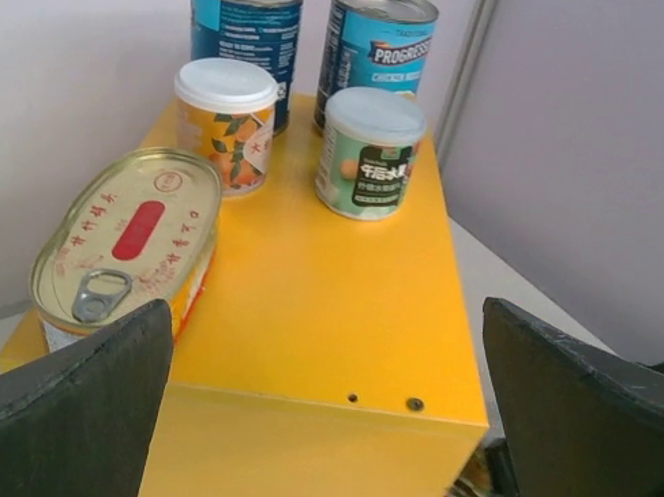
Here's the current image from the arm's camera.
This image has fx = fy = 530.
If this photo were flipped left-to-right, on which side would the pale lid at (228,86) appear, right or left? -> Right
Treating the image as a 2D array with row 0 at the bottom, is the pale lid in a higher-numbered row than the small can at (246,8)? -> No
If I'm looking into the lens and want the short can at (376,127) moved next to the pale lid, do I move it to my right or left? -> Right
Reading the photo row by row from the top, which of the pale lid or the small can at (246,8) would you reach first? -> The small can
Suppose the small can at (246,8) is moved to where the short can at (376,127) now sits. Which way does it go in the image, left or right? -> Right
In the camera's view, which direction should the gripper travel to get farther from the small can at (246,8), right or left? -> Right
